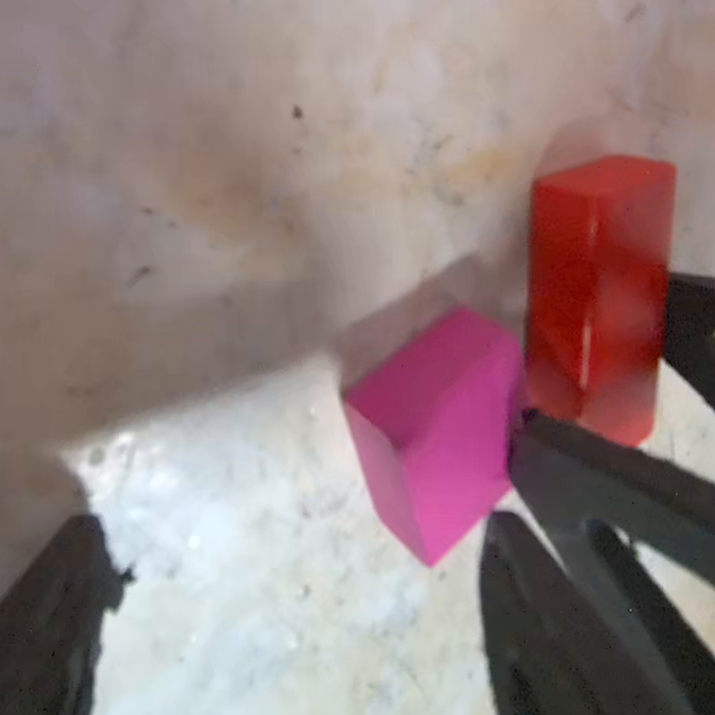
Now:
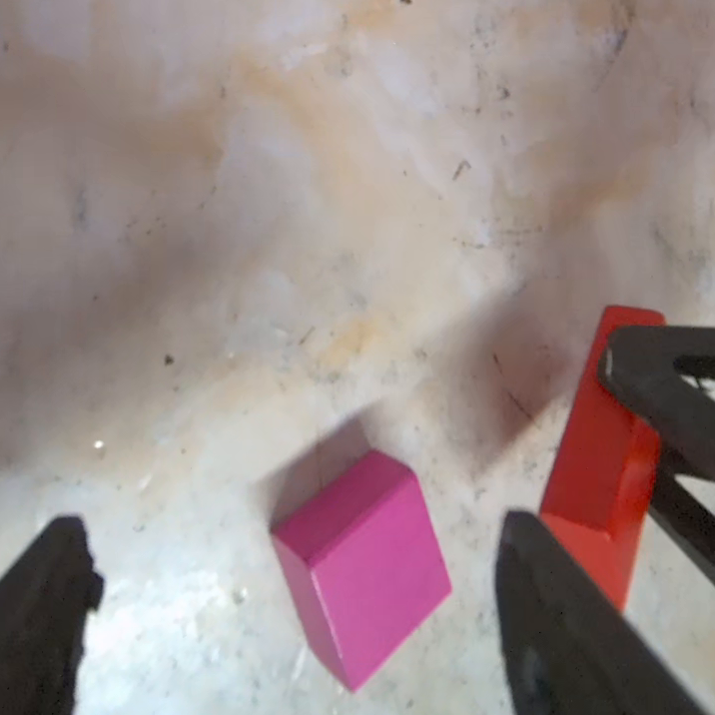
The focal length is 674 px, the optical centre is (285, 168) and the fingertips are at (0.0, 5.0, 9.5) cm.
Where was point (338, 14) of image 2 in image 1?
out of view
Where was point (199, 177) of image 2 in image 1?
out of view
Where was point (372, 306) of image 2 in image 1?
[513, 133]
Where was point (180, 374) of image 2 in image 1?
[305, 136]
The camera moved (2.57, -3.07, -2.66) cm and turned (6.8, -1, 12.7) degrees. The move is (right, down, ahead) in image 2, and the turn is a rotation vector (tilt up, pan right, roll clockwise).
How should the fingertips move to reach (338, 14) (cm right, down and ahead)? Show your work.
Match in image 1: out of view, so can't triangulate
Estimated depth ≈ 15.3 cm
Right of the camera ≈ 1.2 cm
Down from the camera ≈ -3.3 cm
From the fingertips = (right, down, depth) - fingertips = (1.2, -3.3, 15.3) - (0.0, 5.0, 9.5) = (1.2, -8.3, 5.8) cm
Between the fingers? no
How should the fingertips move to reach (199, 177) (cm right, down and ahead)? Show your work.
Match in image 1: out of view, so can't triangulate
Estimated depth ≈ 13.4 cm
Right of the camera = (x - centre x) * depth / focal length = (199 - 285) * 13.4 / 674 = -1.7 cm
Down from the camera = (y - centre y) * depth / focal length = (177 - 168) * 13.4 / 674 = 0.2 cm
From the fingertips = (right, down, depth) - fingertips = (-1.7, 0.2, 13.4) - (0.0, 5.0, 9.5) = (-1.7, -4.8, 3.9) cm
Between the fingers? no
